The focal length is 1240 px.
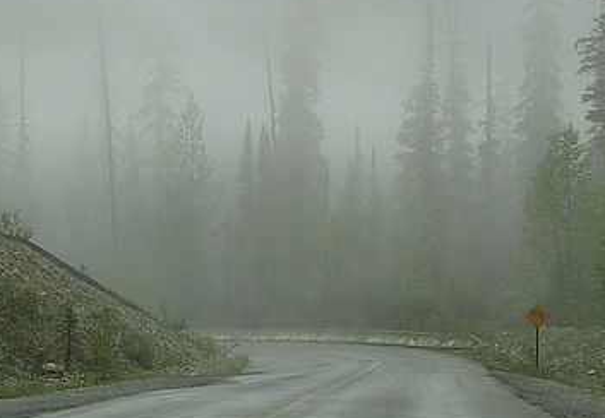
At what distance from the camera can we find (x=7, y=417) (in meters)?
19.2

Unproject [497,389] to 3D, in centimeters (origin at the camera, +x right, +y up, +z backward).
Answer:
(476, -438, -3074)

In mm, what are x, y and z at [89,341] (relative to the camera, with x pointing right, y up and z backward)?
(-5532, -3431, -32614)

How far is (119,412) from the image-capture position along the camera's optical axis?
2034 cm

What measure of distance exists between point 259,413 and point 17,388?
687 centimetres

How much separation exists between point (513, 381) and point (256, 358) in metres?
16.1

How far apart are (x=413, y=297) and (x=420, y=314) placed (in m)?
1.40

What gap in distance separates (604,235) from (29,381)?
2927 cm

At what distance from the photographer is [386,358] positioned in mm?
50380

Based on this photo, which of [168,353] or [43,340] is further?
[168,353]

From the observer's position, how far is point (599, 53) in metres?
55.6

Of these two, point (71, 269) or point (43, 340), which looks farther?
point (71, 269)

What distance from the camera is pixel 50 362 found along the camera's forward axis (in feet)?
98.6

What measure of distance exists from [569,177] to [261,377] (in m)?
35.8

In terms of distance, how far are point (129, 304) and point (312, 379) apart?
14.9 meters

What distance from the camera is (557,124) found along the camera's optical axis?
77.9 metres

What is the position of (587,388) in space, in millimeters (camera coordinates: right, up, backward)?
(7680, -4802, -34034)

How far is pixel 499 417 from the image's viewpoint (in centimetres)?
2156

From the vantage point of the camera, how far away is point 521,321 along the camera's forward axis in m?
69.7

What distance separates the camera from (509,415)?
2212cm
